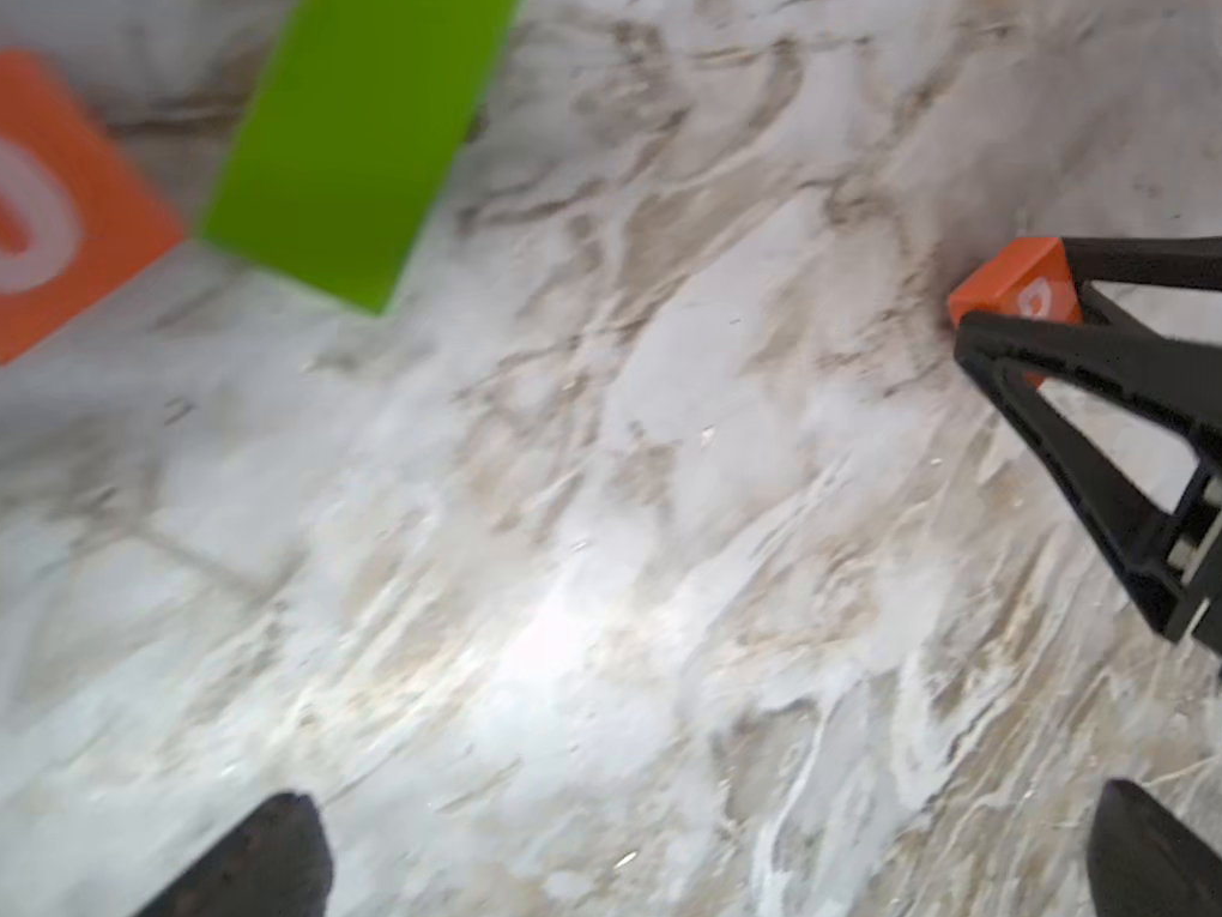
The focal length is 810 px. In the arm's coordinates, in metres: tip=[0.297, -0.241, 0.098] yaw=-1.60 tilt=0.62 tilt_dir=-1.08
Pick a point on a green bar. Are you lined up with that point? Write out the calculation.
Green bar: at (366, 85)
Where the gripper would land if lowered straight down: (492, 563)
Error right in the image ~ -0.021 m
Error up in the image ~ 0.084 m
Image right, in the arm's axes = (cos(yaw), sin(yaw)) = (cos(-1.60), sin(-1.60)) = (-0.029, -1.000)
Image up, in the arm's axes = (-sin(yaw), cos(yaw)) = (1.000, -0.029)
Move = error right * image right + error up * image up = -0.021 * (-0.029, -1.000) + 0.084 * (1.000, -0.029) = (0.085, 0.019) m
New position = tip + move = (0.297, -0.241) + (0.085, 0.019) = (0.382, -0.222) m
Length of the move = sqrt(0.085**2 + 0.019**2) = 0.087 m
Lined up (within 0.02 m)? 0.087 >= 0.02, so no
